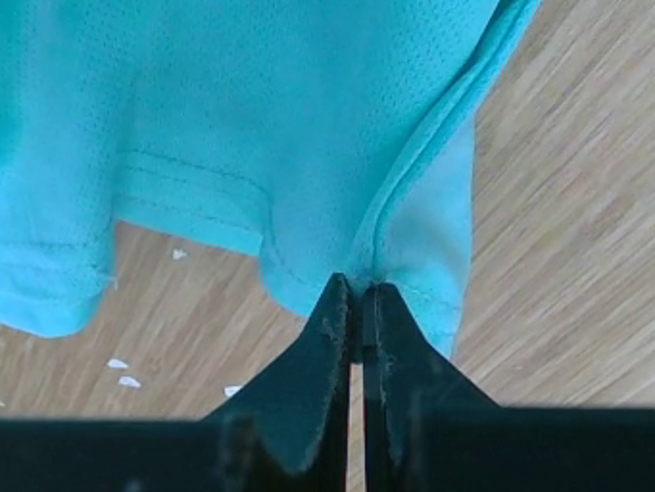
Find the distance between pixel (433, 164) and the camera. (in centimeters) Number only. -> 16.1
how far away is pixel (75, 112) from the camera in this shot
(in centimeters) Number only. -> 17.1
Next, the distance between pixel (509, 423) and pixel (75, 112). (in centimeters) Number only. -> 15.6
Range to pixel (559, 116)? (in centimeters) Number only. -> 17.0
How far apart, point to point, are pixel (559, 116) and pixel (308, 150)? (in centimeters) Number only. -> 5.9
